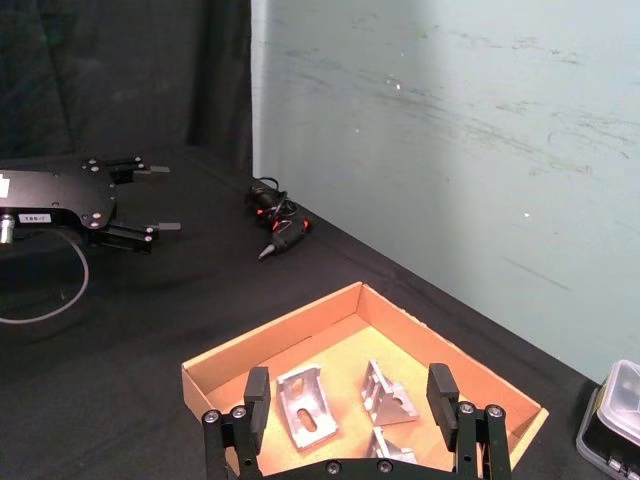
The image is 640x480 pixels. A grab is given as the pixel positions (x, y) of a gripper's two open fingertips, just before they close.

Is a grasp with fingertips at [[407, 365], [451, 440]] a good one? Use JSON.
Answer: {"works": false, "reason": "misses"}

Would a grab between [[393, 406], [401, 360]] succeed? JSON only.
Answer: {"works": false, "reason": "finger_hits_object"}

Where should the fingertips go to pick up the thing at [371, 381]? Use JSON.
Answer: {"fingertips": [[359, 363], [410, 441]]}

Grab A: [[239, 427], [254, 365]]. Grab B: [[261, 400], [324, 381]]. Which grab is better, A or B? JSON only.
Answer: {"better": "B", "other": "misses"}

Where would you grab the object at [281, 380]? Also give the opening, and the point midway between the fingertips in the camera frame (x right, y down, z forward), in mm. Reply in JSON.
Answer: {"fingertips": [[261, 406], [329, 383]], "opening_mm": 60, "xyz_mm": [-18, 122, 312]}

